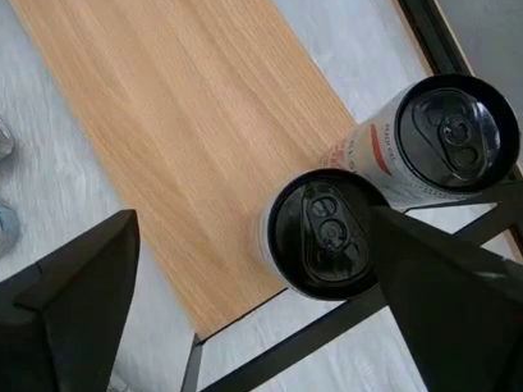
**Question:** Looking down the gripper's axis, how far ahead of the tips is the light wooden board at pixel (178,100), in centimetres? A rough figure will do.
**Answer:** 25 cm

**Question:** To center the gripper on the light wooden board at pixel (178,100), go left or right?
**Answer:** left

